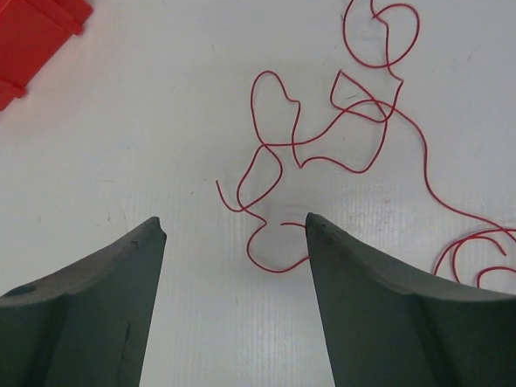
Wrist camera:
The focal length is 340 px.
fingers to the red compartment bin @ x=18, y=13 how far About 10.9 inches.
